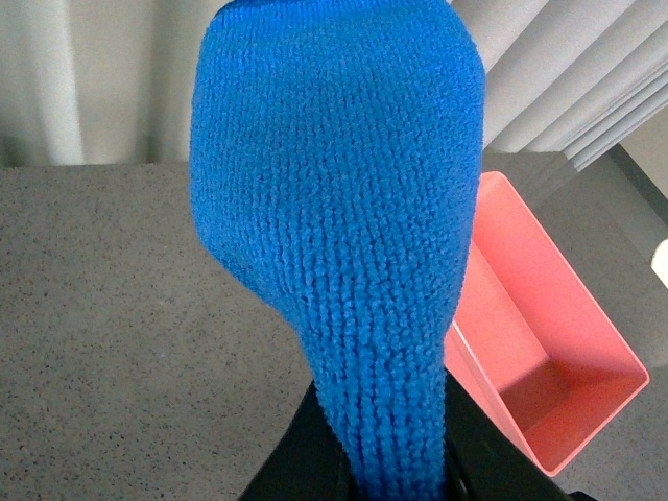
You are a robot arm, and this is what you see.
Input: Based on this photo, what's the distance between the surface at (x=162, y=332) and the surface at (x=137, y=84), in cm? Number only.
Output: 24.3
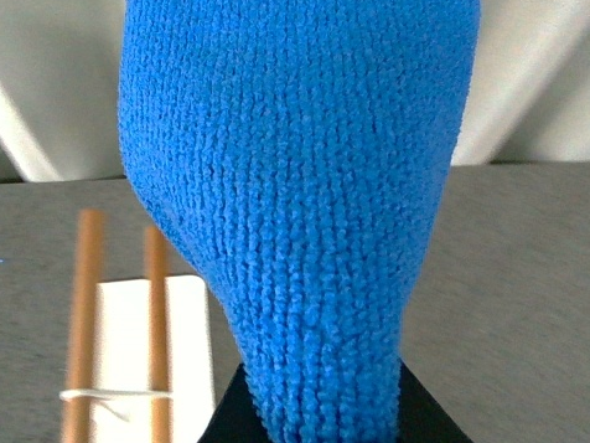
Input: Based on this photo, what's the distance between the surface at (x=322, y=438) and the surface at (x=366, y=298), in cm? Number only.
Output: 1.9
